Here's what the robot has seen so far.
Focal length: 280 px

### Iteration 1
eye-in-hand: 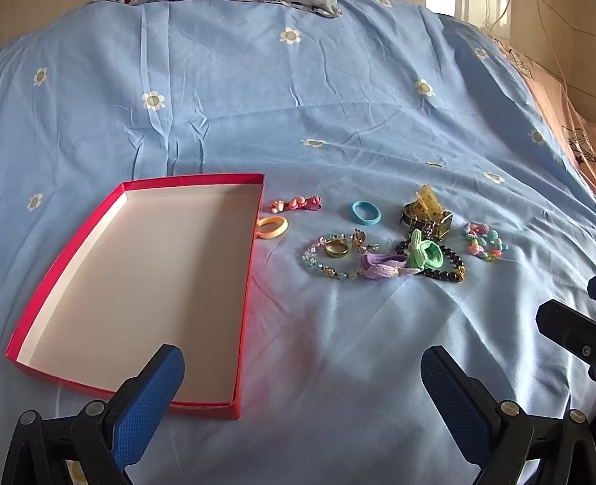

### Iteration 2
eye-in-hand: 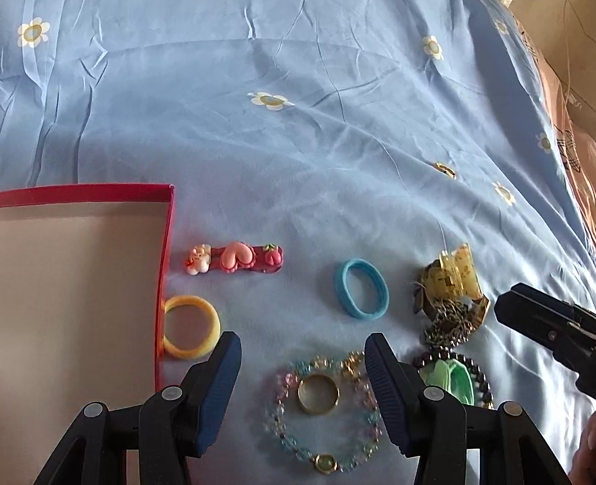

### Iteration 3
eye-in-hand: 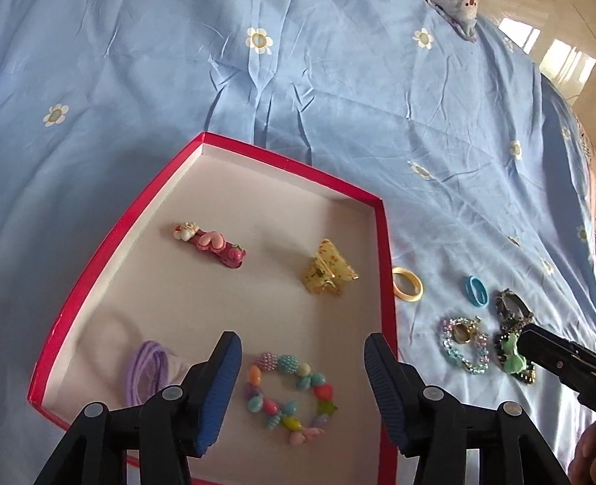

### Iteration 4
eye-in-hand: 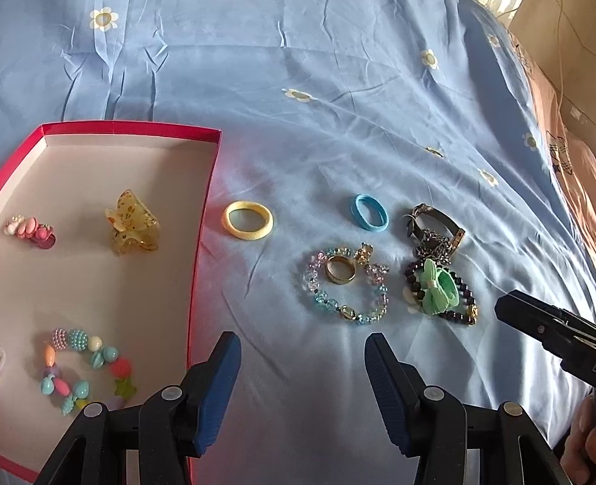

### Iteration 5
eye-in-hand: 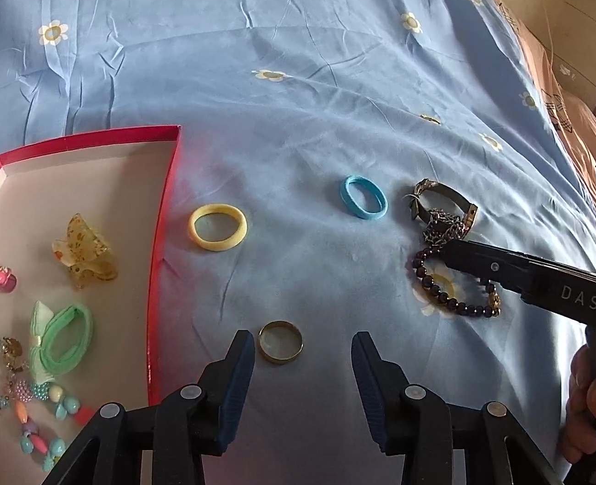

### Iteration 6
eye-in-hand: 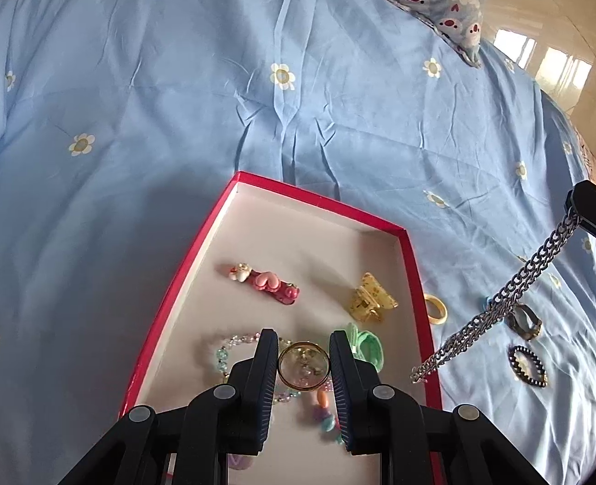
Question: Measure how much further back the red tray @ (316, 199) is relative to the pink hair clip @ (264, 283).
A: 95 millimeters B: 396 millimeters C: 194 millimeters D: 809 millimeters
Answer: A

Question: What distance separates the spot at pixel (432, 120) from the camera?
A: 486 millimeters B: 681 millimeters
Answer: A

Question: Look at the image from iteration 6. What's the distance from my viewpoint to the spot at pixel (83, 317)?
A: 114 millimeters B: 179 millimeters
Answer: B

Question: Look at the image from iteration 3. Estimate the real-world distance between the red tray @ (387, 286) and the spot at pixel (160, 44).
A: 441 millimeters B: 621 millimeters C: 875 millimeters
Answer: A

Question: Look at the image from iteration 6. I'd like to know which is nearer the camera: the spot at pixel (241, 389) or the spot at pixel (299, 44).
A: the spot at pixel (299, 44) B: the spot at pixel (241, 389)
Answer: B

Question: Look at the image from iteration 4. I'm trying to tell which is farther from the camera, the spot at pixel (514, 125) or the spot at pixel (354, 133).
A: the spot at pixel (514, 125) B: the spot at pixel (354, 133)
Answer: A

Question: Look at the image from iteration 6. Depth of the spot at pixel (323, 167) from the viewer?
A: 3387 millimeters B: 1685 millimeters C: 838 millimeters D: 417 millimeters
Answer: D

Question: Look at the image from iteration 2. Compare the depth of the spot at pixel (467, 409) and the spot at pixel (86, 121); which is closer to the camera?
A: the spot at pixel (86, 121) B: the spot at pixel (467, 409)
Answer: B

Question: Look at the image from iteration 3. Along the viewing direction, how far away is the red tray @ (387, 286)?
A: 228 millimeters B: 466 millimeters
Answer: A

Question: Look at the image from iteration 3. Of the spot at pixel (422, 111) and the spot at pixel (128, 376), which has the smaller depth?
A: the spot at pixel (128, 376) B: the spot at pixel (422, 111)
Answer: A

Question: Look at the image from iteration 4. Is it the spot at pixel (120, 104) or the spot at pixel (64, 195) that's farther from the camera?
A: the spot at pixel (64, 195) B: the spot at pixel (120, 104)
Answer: B

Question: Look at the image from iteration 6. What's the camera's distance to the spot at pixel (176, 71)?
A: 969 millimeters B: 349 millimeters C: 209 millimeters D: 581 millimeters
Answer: B

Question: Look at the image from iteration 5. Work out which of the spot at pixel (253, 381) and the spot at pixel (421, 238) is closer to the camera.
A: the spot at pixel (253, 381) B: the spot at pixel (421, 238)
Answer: A

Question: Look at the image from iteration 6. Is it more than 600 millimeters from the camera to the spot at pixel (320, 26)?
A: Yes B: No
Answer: B

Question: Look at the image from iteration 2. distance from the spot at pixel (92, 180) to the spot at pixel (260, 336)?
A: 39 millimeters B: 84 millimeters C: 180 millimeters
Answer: C

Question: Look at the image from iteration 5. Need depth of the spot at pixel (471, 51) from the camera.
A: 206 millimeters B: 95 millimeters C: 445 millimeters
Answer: C

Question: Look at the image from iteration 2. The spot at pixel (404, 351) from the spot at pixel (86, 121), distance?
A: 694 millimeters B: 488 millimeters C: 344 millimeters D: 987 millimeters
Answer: C

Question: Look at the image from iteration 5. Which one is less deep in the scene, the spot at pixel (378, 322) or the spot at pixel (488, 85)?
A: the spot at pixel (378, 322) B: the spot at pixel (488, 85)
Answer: A

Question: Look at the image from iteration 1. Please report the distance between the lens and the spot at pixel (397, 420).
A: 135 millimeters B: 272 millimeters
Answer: A

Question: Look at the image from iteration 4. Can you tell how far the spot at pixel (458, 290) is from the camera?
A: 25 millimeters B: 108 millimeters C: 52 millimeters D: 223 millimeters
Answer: D

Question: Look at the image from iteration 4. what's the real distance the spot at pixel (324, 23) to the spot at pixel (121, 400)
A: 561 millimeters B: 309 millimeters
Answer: A

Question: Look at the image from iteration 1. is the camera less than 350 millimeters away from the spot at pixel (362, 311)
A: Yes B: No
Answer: A

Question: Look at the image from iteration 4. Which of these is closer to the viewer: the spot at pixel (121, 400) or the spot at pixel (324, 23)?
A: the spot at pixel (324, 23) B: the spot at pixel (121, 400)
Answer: B

